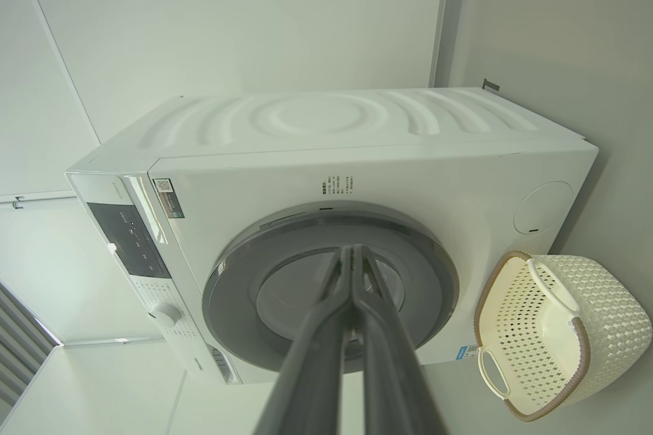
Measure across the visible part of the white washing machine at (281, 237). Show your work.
Physical span ≈ 75.1 cm
Opposite edges: (108, 244), (559, 227)
Span in pixels = √((559 − 108)² + (244 − 227)²) = 451 px
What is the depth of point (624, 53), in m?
0.443
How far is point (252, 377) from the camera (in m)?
0.694
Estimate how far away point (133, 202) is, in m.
0.411
